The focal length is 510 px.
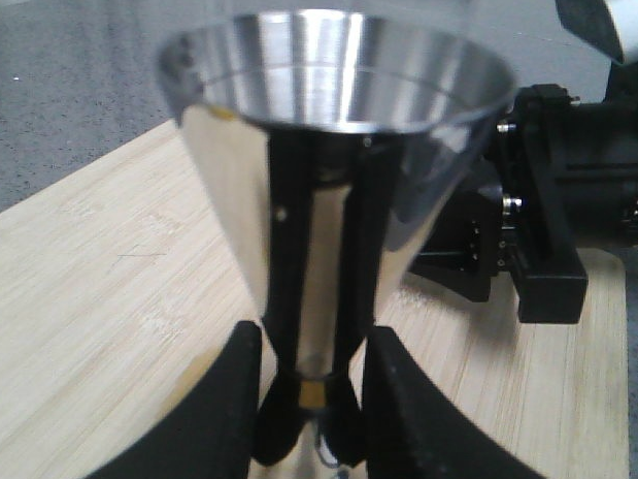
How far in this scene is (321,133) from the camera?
64 millimetres

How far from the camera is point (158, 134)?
0.312m

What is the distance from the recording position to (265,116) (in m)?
0.123

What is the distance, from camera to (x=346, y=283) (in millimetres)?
87

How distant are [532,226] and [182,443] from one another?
153mm

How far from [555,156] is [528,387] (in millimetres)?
88

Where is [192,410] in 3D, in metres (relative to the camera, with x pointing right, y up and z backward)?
(-0.019, -0.025, -0.077)

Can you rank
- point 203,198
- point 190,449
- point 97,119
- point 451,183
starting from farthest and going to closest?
1. point 97,119
2. point 203,198
3. point 451,183
4. point 190,449

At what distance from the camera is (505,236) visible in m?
0.186

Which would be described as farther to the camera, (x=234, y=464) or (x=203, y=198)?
(x=203, y=198)

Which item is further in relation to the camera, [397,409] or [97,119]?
[97,119]

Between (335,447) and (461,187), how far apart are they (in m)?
0.107

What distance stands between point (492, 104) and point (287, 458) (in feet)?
0.540

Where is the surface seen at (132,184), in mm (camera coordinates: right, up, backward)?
(-99, 29, -270)

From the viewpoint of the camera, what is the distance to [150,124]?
14.23 inches

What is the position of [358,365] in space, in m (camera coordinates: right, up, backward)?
(0.015, -0.047, -0.194)

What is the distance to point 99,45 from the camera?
468mm

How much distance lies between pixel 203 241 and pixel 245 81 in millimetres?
133

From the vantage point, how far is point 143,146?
301 mm

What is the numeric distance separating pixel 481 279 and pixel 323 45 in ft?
0.384

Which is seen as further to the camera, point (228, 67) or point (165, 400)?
point (165, 400)

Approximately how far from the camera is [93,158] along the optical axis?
0.320 meters

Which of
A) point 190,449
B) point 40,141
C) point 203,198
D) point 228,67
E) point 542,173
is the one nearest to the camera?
point 190,449
